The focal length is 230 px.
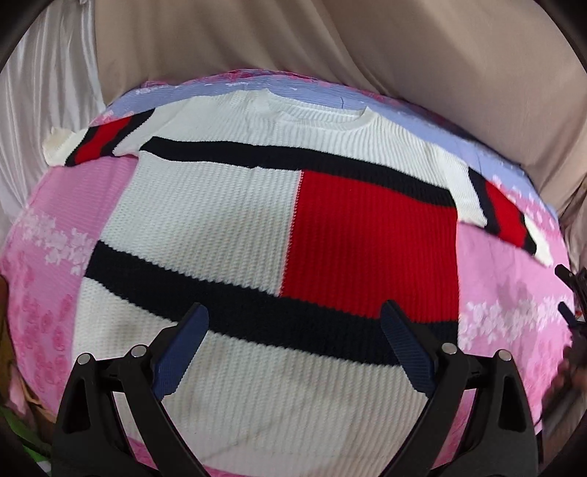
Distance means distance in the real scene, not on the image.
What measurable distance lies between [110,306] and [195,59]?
2.002ft

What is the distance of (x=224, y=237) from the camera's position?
0.233 meters

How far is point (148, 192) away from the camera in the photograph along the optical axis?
0.818 ft

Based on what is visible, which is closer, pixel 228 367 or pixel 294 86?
pixel 228 367

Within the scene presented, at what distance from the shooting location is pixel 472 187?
0.327 metres

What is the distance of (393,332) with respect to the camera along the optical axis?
0.311 feet

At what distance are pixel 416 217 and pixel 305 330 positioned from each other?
0.679ft

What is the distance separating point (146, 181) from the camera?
25.6 centimetres

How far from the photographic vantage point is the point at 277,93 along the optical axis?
0.391m

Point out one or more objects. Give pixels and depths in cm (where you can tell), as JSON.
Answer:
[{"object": "pale blue band", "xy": [422, 117]}, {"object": "small knit sweater", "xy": [227, 220], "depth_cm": 24.3}, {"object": "pink flowered bedspread", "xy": [58, 227]}]

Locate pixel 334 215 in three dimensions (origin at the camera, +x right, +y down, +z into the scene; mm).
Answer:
(47, -27, 257)

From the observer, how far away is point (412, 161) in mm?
332

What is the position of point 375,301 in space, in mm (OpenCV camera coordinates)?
(83, 63, 209)

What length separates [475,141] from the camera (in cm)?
42.0

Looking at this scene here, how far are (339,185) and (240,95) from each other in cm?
27.7

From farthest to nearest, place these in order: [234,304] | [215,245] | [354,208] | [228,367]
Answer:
[354,208]
[215,245]
[234,304]
[228,367]

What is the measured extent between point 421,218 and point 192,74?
659 mm

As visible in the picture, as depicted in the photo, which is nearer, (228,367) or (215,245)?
(228,367)
